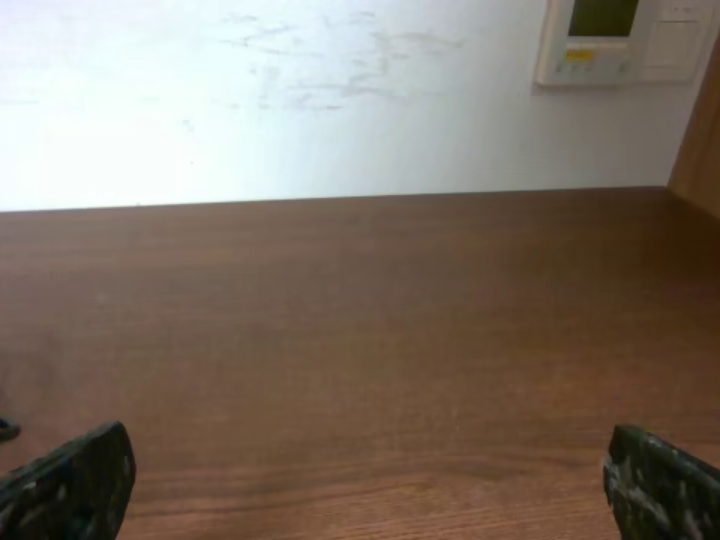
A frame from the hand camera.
Distance from camera to point (329, 303): does it exceed 0.8 m?
no
How far off is point (309, 386) from whoever took this picture? Roughly is fine. Use a full sentence.
Looking through the camera, point (309, 386) is about 0.35 m away.
Where along the depth axis is point (284, 465), counting from the camera? Roughly is fine. Use a full sentence.
Point (284, 465) lies at roughly 0.29 m from the camera.
Of the wall panel @ (626, 41) and point (200, 404), which one is farther from the camera? Use a full sentence.
Of point (200, 404) and the wall panel @ (626, 41), the one farther from the camera is the wall panel @ (626, 41).
What's the as-the-crow-flies distance from point (218, 177) to the wall panel @ (626, 41)? Roughly is fine. Use a full sentence.
The distance separating point (218, 177) and the wall panel @ (626, 41) is roughly 0.53 m.
